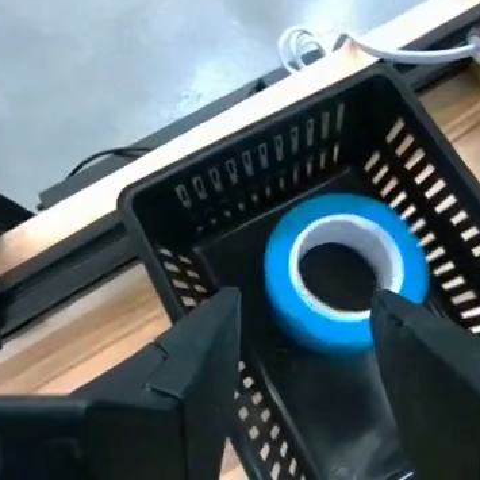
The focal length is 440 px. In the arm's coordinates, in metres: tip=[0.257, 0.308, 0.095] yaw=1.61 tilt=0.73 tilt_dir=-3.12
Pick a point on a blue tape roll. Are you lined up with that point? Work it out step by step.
Blue tape roll: at (344, 269)
Where the gripper would land if lowered vertically: (291, 356)
Gap right in the picture ≈ 0.023 m
Gap up in the picture ≈ 0.036 m
Picture right, in the arm's axes = (cos(yaw), sin(yaw)) = (cos(1.61), sin(1.61)) = (-0.039, 0.999)
Picture up, in the arm's axes = (-sin(yaw), cos(yaw)) = (-0.999, -0.039)
Move = gap right × picture right + gap up × picture up = 0.023 × (-0.039, 0.999) + 0.036 × (-0.999, -0.039) = (-0.037, 0.022) m
Target = tip + move = (0.257, 0.308) + (-0.037, 0.022) = (0.220, 0.330) m
Length of the move = √((-0.037)² + 0.022²) = 0.043 m
Lined up (within 0.02 m)? 0.043 ≥ 0.02, so no
